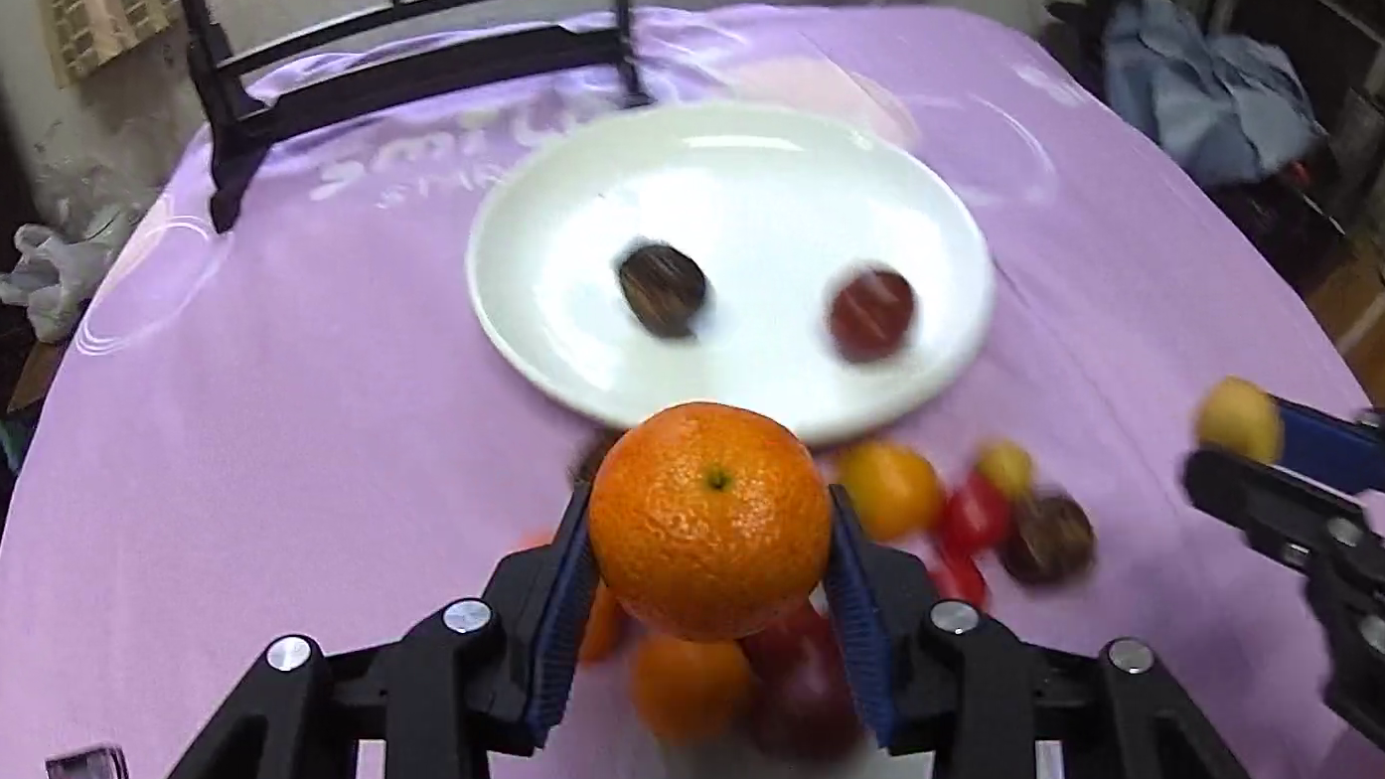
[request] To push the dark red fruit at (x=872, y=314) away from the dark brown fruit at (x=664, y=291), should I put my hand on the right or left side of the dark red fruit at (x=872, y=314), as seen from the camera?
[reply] left
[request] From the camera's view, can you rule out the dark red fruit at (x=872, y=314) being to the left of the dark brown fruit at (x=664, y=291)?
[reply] yes
